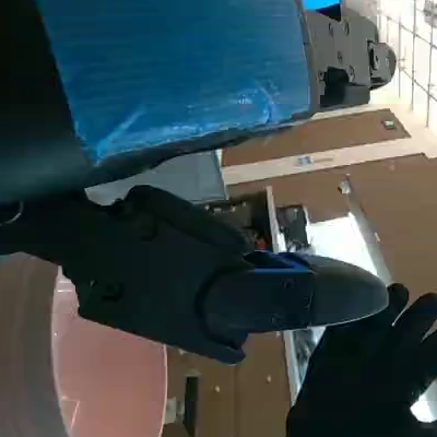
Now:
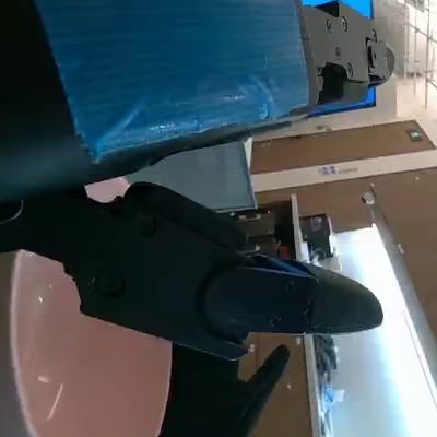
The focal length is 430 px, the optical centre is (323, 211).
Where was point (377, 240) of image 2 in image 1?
[354, 229]
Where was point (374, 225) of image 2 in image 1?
[350, 214]
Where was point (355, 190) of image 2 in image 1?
[331, 180]
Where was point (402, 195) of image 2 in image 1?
[378, 183]
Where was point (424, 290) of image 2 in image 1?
[401, 277]
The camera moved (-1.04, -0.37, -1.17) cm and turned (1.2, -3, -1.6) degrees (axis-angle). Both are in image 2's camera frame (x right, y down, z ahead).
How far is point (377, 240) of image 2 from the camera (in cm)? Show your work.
Same point in image 1: (354, 229)
Lens distortion: small
Corrected for the turn = (354, 229) rotated by (-1.2, 3, 1.6) degrees = (376, 239)
Disparity in x = 376 - 377 = -1 px, too small to triangulate
Depth by eye ≈ 334.5 cm
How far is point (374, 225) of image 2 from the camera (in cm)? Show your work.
Same point in image 1: (350, 214)
Lens distortion: small
Corrected for the turn = (350, 214) rotated by (-1.2, 3, 1.6) degrees = (372, 224)
Disparity in x = 372 - 374 = -2 px, too small to triangulate
Depth by eye ≈ 344.4 cm
